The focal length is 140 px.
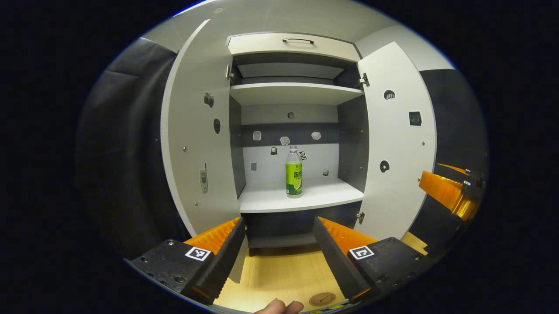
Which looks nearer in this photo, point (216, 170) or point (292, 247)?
point (216, 170)

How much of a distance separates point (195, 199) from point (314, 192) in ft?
1.496

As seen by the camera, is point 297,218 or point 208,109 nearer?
point 208,109

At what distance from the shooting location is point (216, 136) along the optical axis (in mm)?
282

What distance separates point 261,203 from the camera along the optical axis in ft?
1.498

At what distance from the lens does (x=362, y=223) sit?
0.405 m

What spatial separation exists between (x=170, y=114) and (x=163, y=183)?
2.151 feet

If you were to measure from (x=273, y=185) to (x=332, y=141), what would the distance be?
380 mm

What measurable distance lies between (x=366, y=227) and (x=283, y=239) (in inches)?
12.84

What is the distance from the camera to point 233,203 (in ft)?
1.204

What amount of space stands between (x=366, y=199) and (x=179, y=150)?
54.4 centimetres

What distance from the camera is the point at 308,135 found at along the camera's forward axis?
0.653 meters

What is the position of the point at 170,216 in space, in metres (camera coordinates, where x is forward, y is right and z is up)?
(0.535, -0.597, -0.356)

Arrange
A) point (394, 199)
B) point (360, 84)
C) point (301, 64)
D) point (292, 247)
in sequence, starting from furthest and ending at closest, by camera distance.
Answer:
point (292, 247), point (301, 64), point (360, 84), point (394, 199)

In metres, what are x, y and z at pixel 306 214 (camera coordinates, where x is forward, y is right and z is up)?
(0.654, 0.141, -0.320)

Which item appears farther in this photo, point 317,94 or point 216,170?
point 317,94

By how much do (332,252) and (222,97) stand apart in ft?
1.299

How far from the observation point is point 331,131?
25.95 inches

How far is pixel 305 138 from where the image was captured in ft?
2.143

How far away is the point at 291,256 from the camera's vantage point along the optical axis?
48.1 centimetres

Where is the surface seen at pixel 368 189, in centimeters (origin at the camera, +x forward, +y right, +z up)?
(40.2, 31.3, -11.7)

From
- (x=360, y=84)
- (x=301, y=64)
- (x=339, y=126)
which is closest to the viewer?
(x=360, y=84)

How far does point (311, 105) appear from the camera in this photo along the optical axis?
2.106ft
